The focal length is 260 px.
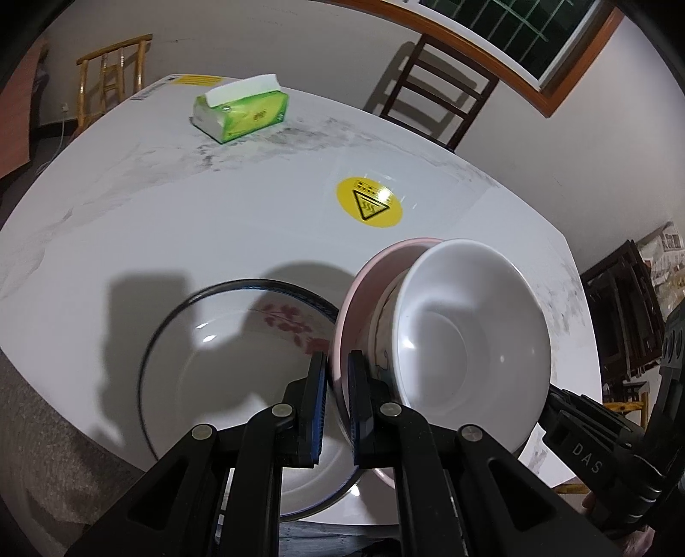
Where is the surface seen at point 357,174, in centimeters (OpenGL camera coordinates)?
(2.5, 17.6, -37.1)

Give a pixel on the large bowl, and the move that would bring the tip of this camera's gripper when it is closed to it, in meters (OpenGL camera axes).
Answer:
[223,351], offset (-0.096, -0.015, -0.066)

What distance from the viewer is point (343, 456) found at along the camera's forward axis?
172 mm

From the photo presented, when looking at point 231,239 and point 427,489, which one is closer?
point 427,489

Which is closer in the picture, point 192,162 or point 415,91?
point 192,162

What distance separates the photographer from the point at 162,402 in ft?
0.514

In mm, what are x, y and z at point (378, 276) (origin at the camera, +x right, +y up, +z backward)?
(19, 8, -135)

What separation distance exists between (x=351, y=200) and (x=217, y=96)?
25.6 cm

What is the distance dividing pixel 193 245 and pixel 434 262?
0.232 meters

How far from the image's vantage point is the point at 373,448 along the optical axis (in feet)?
0.212

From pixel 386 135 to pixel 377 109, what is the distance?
2.193 feet

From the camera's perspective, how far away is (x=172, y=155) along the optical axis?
28.4 cm

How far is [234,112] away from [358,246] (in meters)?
0.268

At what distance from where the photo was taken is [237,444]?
66mm

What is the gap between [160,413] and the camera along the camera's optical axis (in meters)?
0.152

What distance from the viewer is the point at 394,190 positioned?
381 mm

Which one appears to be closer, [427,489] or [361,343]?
[427,489]

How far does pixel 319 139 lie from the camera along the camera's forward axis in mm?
390

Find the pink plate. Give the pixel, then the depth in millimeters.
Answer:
[364,282], 131 millimeters
